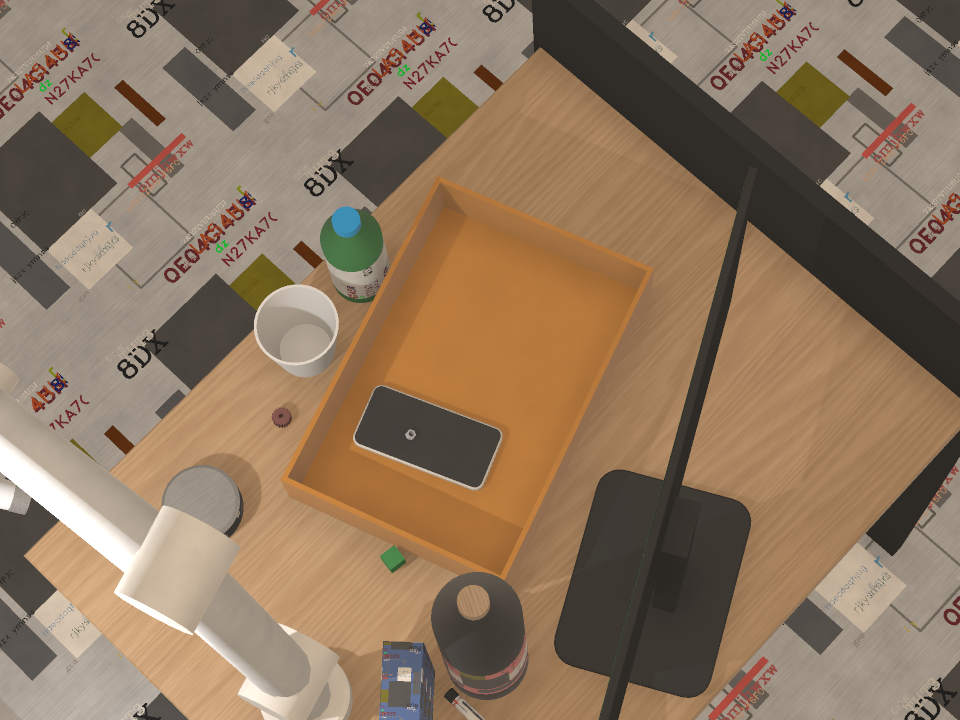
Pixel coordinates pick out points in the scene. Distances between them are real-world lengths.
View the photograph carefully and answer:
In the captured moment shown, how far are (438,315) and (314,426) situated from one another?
206 mm

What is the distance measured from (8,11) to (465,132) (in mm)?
1152

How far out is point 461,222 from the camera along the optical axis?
240.7 cm

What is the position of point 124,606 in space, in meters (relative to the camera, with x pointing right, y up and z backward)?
(-0.382, -0.265, -2.293)

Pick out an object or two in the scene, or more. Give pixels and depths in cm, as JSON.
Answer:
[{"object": "bottle", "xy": [354, 253], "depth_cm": 226.2}]

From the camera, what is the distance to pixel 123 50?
3275mm

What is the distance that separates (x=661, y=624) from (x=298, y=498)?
16.21 inches

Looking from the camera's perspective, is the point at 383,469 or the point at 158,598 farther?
the point at 383,469

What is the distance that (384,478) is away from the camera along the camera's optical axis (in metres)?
2.321

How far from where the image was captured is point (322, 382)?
236.0 cm

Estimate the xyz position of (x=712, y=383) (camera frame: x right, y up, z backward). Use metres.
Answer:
(0.255, -0.026, -2.340)

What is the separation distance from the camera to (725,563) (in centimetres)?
226.8

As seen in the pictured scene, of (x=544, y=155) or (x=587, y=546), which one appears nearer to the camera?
(x=587, y=546)

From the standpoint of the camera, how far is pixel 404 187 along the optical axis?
2426 millimetres

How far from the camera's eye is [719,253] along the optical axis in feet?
7.825

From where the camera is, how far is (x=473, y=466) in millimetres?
2312

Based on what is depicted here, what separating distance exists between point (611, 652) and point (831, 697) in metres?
0.780

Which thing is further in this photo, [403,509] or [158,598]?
[403,509]
